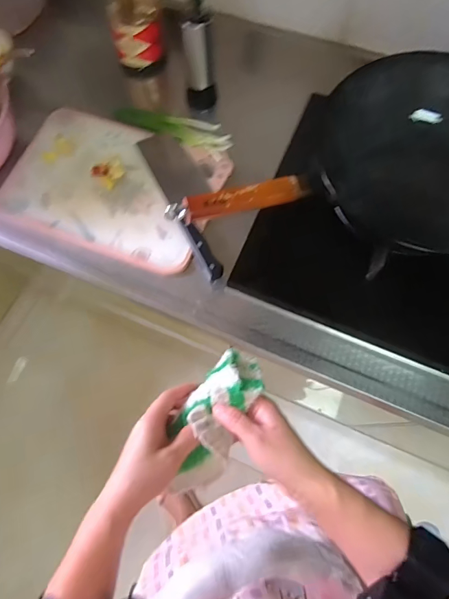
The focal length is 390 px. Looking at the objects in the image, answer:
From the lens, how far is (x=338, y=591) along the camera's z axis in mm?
344

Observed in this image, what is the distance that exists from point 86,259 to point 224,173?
275mm

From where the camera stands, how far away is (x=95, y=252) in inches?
24.37

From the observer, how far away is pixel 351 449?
49.12 inches

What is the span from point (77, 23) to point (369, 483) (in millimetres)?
1137

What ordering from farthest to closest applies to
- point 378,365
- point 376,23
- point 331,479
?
point 376,23
point 378,365
point 331,479

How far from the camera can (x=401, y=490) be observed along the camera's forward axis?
1204 millimetres

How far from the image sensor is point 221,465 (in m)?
0.377

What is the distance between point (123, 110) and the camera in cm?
67.8

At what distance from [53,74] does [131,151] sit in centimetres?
47.1

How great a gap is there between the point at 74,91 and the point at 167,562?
1.064 meters

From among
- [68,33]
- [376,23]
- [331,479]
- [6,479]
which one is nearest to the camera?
[331,479]

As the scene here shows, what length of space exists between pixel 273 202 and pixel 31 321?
111.2 cm

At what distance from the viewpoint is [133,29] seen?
26.80 inches

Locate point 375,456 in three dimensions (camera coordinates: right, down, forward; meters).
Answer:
(0.460, 0.478, 1.226)

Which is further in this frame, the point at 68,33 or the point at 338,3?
the point at 68,33

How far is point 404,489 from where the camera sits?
1206 mm

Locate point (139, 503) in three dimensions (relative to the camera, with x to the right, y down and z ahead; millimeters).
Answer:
(-75, 177, 338)

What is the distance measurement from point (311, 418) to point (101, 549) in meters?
1.057

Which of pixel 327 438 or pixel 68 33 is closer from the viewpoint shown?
pixel 68 33

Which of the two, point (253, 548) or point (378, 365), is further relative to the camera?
point (378, 365)

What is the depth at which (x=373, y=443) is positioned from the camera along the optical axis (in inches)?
48.59

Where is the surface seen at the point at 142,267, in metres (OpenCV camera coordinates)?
(-0.134, -0.052, 0.616)
